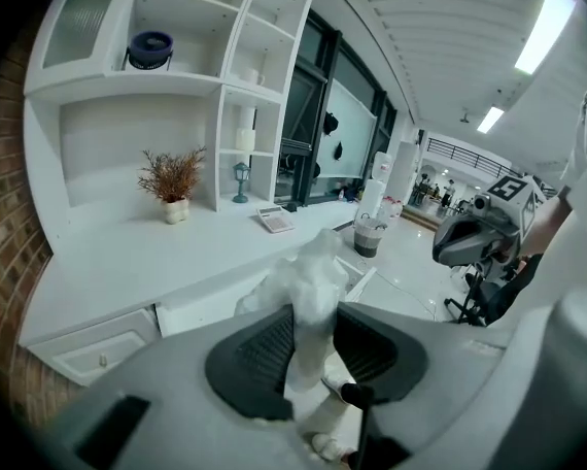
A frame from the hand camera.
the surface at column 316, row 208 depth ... 2.05m
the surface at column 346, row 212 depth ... 2.31m
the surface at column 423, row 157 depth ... 4.40m
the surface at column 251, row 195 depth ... 0.85m
